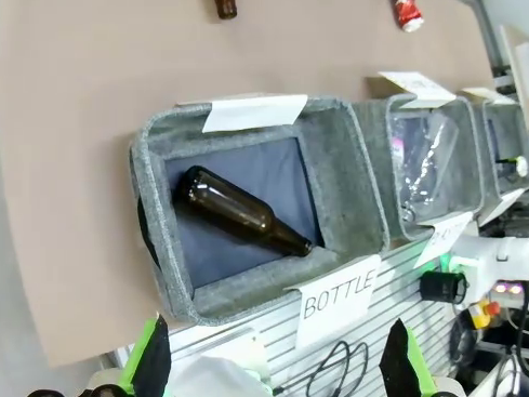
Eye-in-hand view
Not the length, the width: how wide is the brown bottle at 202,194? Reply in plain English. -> The brown bottle at 202,194 is roughly 52 mm across.
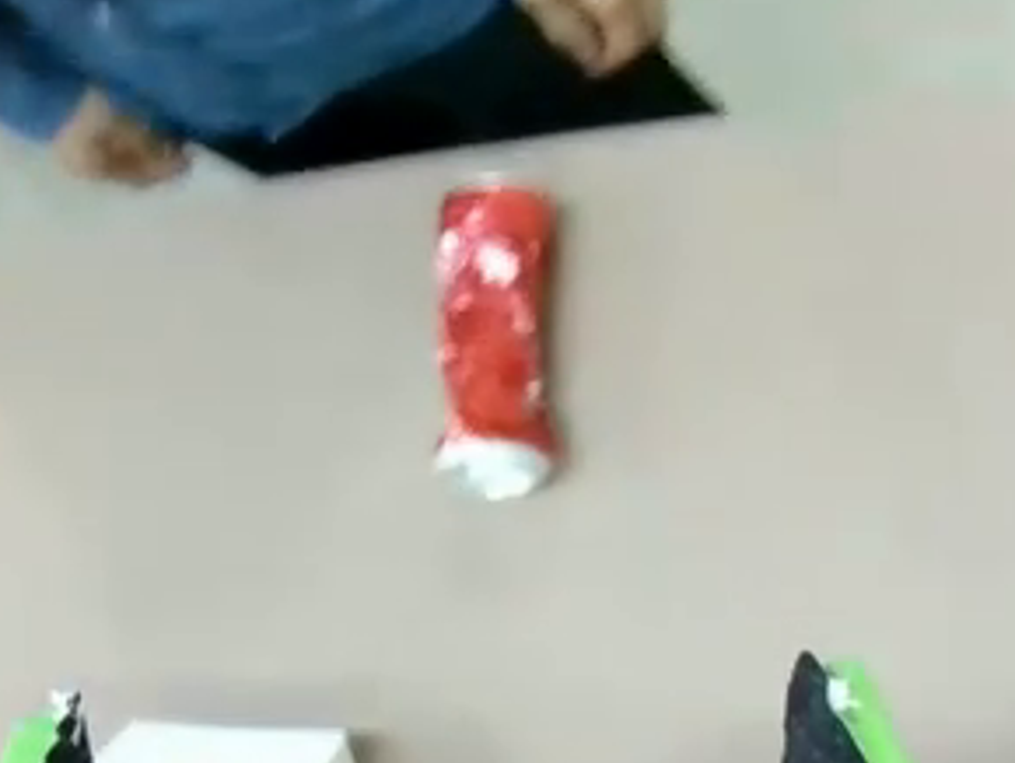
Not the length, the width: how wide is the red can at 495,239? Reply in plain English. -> The red can at 495,239 is roughly 44 mm across.
